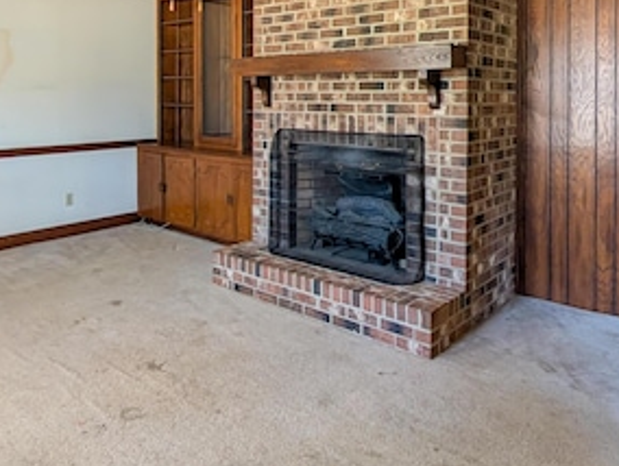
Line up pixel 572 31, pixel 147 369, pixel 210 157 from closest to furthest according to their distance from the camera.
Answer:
1. pixel 147 369
2. pixel 572 31
3. pixel 210 157

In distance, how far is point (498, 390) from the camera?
294cm

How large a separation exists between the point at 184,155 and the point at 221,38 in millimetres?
1243

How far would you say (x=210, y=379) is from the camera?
294cm

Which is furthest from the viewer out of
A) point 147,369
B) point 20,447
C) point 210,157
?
point 210,157

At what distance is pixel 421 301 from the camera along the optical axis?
3.33m

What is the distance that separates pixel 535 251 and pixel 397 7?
71.5 inches

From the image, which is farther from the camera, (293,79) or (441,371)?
(293,79)

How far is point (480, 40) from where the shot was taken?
3488mm

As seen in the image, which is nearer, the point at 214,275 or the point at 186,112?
the point at 214,275

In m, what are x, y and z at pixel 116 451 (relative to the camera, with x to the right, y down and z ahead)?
(-0.74, 0.81, 2.35)

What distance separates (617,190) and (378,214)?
1403 mm

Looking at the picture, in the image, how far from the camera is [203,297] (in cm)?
405

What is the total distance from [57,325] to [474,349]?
7.63 feet

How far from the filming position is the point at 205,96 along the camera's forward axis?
594 cm

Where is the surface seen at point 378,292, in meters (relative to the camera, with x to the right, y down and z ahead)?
(0.36, 0.31, 3.47)

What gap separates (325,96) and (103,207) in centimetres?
304

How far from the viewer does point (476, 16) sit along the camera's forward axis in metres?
3.43

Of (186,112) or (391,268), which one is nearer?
(391,268)

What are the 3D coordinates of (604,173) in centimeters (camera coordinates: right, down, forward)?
(175, -38, 380)

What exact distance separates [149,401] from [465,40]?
2.47 metres

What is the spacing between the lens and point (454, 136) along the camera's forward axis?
11.4 ft

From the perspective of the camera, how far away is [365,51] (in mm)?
3546
